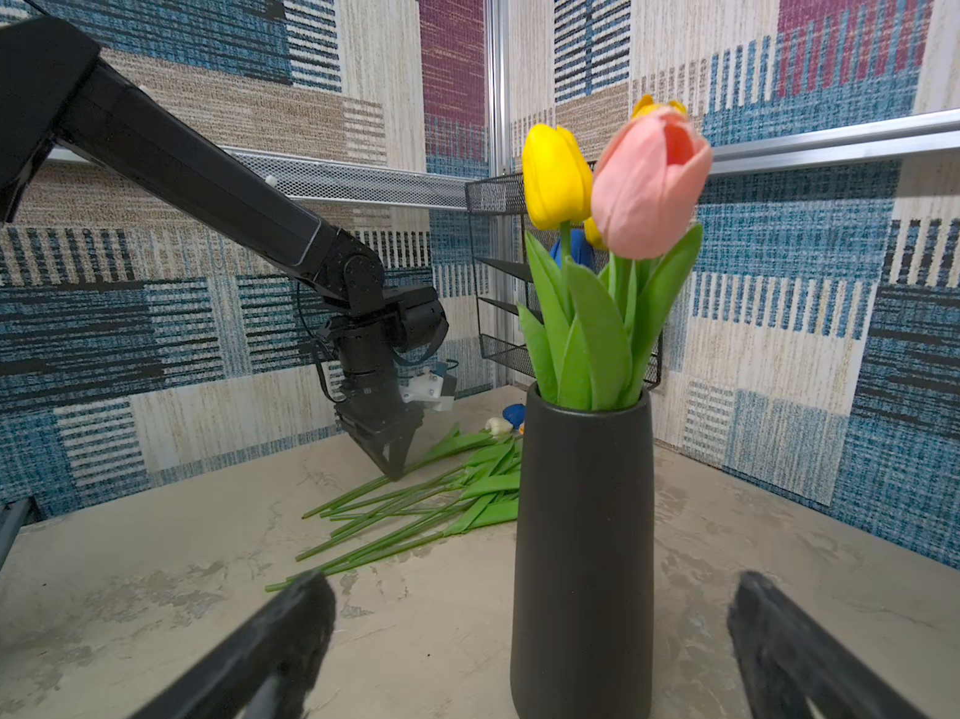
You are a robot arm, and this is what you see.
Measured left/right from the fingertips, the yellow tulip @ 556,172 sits 1.4 cm to the right.
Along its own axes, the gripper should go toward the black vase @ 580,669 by 3.0 cm to the right and 16.6 cm down.
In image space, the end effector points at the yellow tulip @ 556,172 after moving up.
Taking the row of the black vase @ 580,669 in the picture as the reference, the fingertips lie above it.
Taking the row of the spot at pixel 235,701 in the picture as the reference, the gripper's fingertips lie above it.
